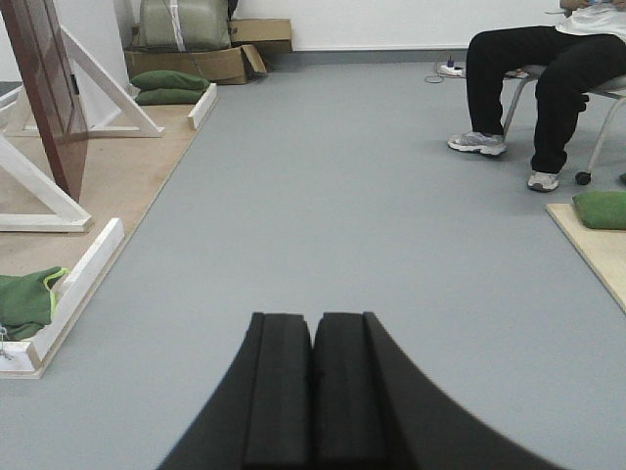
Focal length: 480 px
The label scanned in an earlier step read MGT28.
Input: Out of the spot at pixel (336, 52) and the spot at pixel (167, 44), which one is the farther away?
Output: The spot at pixel (336, 52), by depth.
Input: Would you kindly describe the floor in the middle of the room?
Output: It is a smooth, plain grey floor.
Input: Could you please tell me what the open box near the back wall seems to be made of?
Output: Brown cardboard
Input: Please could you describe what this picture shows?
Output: The picture shows an indoor space with a dark gripper at the bottom edge, a brown door-like panel in a white-braced frame on the left, and a seated person in black trousers on the right.
Input: What is the Euclidean distance between the brown door at pixel (42, 79) and the spot at pixel (609, 21)? A rough figure will do.
Output: ~2.2 m
Input: What is the range offset of the spot at pixel (520, 159) behind the spot at pixel (609, 21)? A rough figure will do.
Output: I'd say 0.3 m.
Input: Tell me if the brown door at pixel (42, 79) is nearer to the camera than 4 m. True or false?
Output: True.
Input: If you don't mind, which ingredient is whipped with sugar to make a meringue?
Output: Egg whites
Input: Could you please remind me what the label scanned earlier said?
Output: The label scanned earlier read MGT28.
